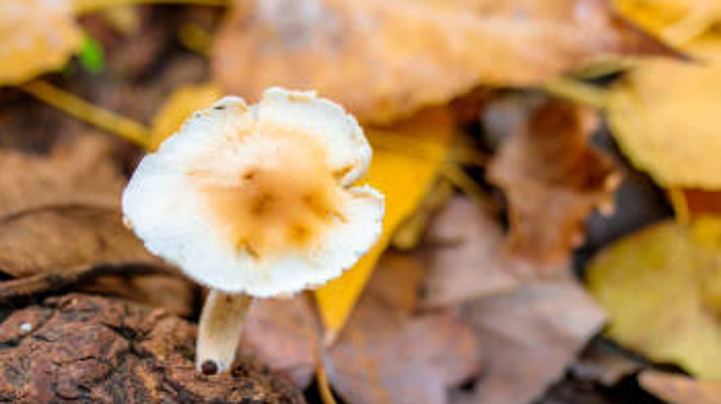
Find out if the brown dried leaf located at (417, 11) is farther than 50 centimetres from the camera
1) No 2) Yes
1
I want to know how far the wild mushroom located at (256, 205) is from the camera.
1) 55.0 centimetres 2) 29.7 centimetres 3) 16.0 centimetres
3
Is the separation between the mushroom stem located at (221, 330) and the camera under 40 centimetres?
1) No 2) Yes
2
What is the direct line distance between the wild mushroom located at (256, 205) and the mushroom stem located at (221, 330)?
1) 8.9 centimetres 2) 5.5 centimetres 3) 2.1 centimetres 4) 3.4 centimetres
3
Depth order question: does point (161, 281) come after point (66, 396) going away from the camera?
1) No 2) Yes
2
